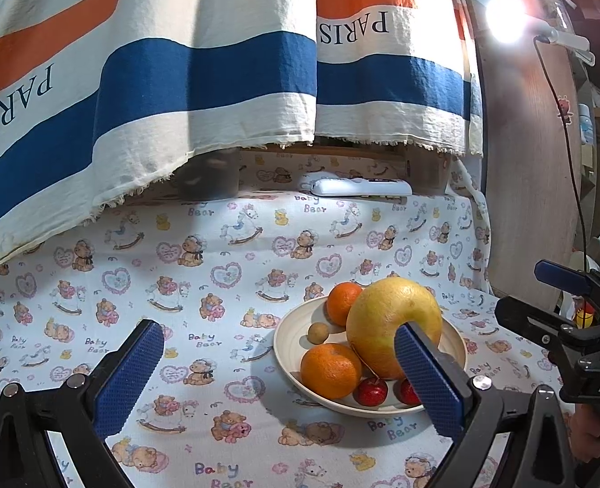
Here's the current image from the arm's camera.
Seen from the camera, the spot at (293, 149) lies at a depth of 442 mm.
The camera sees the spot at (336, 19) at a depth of 301 mm.
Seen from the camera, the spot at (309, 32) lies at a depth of 219 mm.
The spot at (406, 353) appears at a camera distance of 93 mm.
